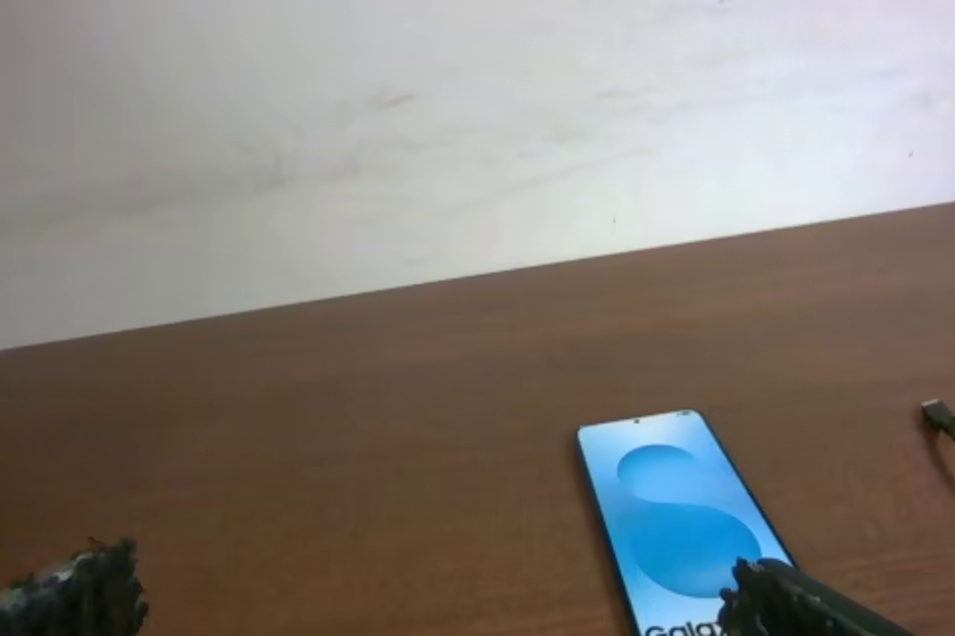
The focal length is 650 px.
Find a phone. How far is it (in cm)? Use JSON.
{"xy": [685, 519], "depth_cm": 30.9}
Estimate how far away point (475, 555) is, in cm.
32.3
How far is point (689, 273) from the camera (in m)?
0.555
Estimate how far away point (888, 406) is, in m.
0.367
